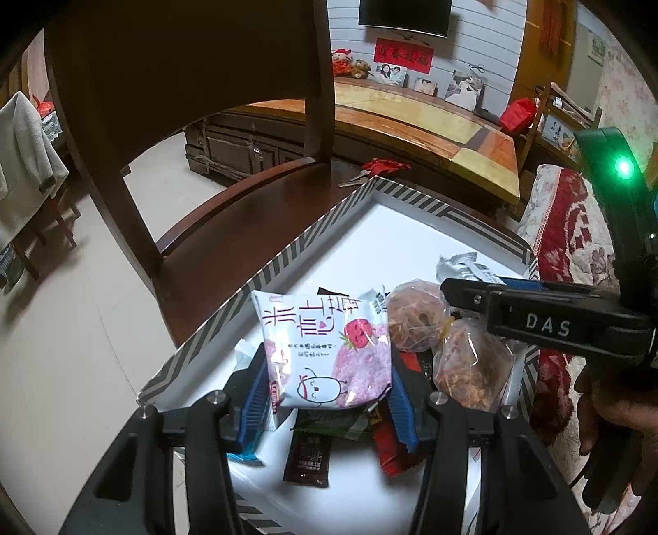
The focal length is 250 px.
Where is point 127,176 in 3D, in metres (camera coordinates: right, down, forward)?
(-1.380, -0.749, 1.231)

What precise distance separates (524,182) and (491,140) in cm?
62.4

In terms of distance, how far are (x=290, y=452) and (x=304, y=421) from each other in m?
0.031

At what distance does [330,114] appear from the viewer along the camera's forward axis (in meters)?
0.326

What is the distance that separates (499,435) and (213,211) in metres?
0.335

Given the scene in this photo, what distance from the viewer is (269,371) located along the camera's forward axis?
0.093 meters

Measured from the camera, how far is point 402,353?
13.7cm

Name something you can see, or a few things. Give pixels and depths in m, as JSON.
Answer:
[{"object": "white box", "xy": [411, 231], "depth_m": 0.274}, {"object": "dark wooden chair seat", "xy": [247, 231], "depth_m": 0.269}, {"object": "low wooden cabinet", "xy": [432, 119], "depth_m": 0.633}]

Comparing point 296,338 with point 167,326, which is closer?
point 296,338

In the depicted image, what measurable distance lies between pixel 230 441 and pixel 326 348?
0.053 metres

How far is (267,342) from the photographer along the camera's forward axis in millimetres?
99

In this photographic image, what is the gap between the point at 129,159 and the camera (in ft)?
0.512

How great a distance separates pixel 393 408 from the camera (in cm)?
8.8

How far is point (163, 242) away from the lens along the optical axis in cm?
24.8

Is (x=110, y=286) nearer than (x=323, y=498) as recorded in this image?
No

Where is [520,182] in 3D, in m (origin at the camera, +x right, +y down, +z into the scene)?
(1.053, -0.546, 0.980)

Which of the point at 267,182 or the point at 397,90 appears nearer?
the point at 267,182

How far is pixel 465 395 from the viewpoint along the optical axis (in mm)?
104
